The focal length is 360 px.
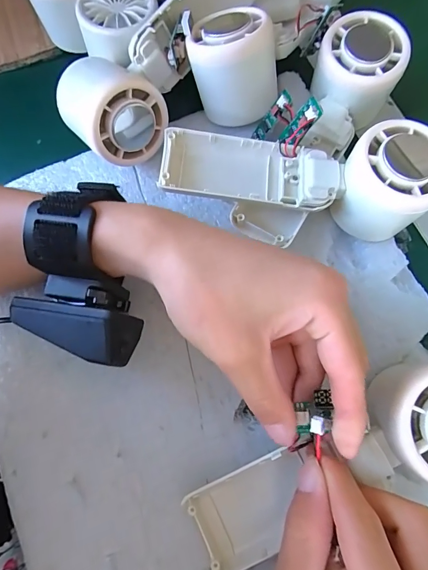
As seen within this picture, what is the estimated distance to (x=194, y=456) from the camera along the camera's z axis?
0.22m

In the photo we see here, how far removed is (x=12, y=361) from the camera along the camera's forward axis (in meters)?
0.23

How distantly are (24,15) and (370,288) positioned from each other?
344 millimetres

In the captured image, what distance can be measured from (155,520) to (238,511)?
0.156 ft

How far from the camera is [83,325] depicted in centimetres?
18.7

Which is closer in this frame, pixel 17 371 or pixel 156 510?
pixel 156 510

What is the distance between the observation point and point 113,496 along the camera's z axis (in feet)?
0.70

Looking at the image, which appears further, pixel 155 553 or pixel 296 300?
pixel 155 553

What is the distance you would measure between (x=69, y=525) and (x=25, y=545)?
0.03 metres

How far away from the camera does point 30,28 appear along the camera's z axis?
0.961 ft

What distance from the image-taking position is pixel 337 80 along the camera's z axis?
232 millimetres

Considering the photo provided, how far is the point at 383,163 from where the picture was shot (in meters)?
0.20

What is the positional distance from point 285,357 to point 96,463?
0.13m

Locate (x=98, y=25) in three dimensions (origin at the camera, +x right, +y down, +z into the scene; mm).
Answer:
(-75, -169, 232)

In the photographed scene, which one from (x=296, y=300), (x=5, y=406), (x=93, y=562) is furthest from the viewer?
(x=5, y=406)

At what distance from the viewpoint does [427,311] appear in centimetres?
22.8

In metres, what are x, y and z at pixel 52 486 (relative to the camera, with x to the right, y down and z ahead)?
(-0.092, 0.115, 0.214)

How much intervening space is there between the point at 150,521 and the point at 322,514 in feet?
0.34

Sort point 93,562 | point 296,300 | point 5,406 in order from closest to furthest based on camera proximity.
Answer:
1. point 296,300
2. point 93,562
3. point 5,406

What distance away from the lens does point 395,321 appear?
0.23 meters

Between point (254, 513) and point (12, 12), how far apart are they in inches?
16.04

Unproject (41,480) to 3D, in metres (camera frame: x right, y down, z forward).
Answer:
(-0.099, 0.112, 0.215)

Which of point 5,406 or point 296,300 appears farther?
point 5,406
